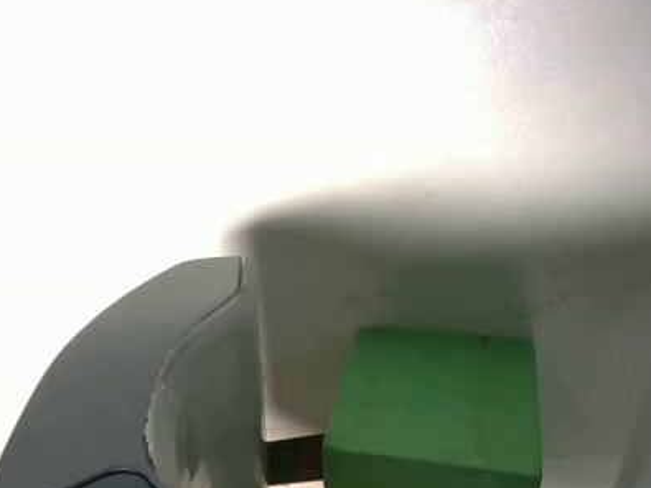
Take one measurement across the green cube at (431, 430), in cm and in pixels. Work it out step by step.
True span ≈ 3.9 cm
Edge pixels: (330, 422), (540, 439)
Span in pixels = √((540 − 330)² + (439 − 422)²) = 211 px
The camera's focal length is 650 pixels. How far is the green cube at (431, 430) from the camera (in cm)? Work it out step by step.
Distance = focal length × true span / span in pixels = 650 × 3.9 / 211 = 12.0 cm
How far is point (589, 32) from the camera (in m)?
0.104
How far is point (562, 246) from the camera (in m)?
0.128
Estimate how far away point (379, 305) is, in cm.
14.9
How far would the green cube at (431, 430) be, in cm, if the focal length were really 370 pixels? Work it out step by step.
Distance = focal length × true span / span in pixels = 370 × 3.9 / 211 = 6.8 cm
